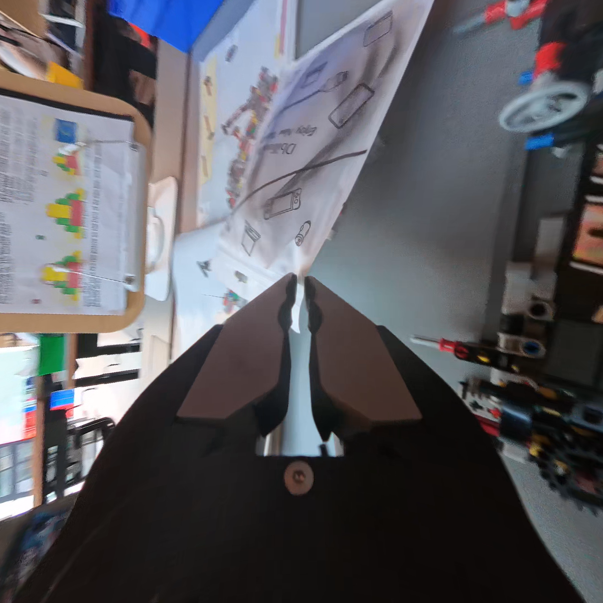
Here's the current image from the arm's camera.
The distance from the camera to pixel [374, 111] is 14.2cm.
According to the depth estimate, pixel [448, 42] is 15.4cm from the camera.
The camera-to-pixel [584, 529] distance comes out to 11.1cm.
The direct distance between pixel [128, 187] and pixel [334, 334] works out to 41.4cm.
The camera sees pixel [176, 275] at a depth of 35.3cm.
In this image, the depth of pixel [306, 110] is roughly 18.3cm.
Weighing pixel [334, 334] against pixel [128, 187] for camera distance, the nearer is pixel [334, 334].
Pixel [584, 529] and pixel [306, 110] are 27.8cm apart.
